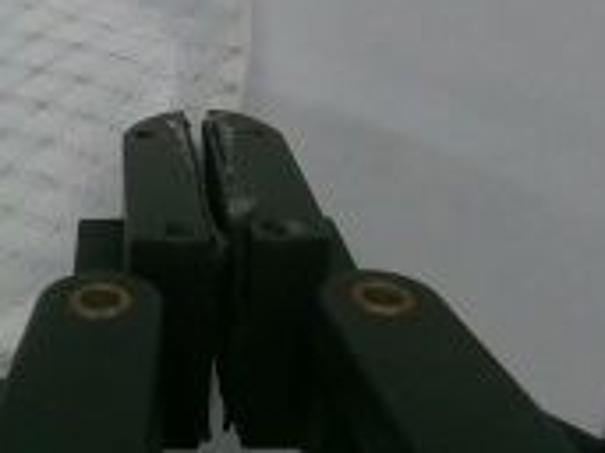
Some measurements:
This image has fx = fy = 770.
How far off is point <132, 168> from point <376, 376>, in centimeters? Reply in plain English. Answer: Going straight from point <376, 376> to point <132, 168> covers 4.1 cm.
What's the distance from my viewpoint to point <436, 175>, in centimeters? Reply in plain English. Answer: The distance between the lens and point <436, 175> is 12.4 cm.
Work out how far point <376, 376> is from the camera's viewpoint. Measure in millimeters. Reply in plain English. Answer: From the viewpoint of this photo, point <376, 376> is 67 mm away.
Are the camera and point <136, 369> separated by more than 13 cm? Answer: No
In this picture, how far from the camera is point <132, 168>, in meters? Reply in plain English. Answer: The distance between the lens and point <132, 168> is 0.091 m.
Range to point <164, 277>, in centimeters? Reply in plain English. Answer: In camera coordinates, point <164, 277> has a depth of 7.8 cm.
